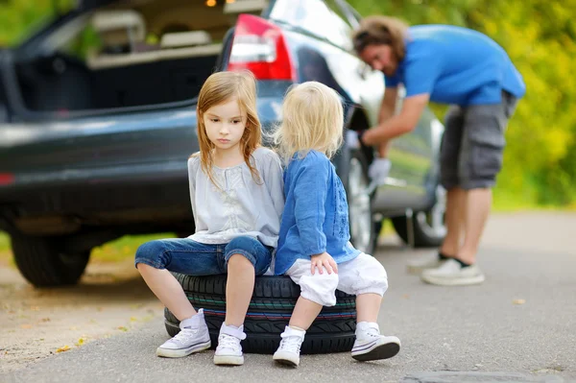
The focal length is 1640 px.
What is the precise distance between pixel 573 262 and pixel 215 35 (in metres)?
3.58

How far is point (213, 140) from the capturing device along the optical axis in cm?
594

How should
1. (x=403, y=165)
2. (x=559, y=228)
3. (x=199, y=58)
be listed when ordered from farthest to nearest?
1. (x=559, y=228)
2. (x=403, y=165)
3. (x=199, y=58)

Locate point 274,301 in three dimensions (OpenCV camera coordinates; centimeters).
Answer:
(-5, 39, 575)

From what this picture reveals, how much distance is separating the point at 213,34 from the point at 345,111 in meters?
1.58

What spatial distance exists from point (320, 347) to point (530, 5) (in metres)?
29.1

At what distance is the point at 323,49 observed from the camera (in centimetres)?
836

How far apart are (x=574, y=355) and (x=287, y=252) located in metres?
1.06

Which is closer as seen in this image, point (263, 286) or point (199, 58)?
point (263, 286)

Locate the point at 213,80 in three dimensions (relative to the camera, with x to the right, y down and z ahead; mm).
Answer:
(-273, -408, 6012)

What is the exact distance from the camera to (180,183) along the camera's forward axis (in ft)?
24.4

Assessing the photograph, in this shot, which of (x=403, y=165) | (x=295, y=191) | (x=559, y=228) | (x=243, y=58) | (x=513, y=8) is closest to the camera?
(x=295, y=191)

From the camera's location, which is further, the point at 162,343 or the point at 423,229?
the point at 423,229

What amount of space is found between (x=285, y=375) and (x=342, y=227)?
85 cm

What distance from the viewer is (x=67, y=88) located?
993cm

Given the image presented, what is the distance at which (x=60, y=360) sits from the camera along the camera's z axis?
221 inches

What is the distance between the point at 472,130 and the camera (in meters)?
9.65

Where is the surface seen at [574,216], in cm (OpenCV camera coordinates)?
(442, 39, 2531)

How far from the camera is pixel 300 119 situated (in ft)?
19.1

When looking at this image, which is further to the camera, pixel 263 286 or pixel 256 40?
pixel 256 40

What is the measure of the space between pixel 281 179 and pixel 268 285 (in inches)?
18.3

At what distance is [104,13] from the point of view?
32.2 ft

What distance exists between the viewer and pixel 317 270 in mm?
5574
